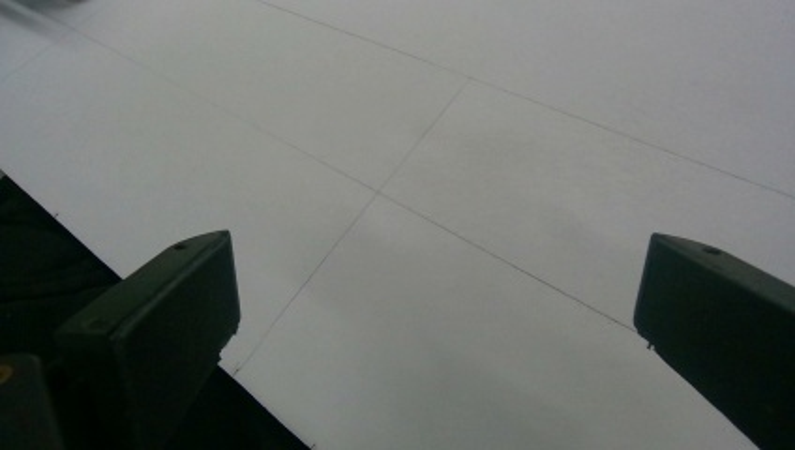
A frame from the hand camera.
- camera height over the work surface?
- 18 centimetres.
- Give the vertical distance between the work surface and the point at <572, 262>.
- 0 centimetres.
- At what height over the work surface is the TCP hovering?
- 7 centimetres.
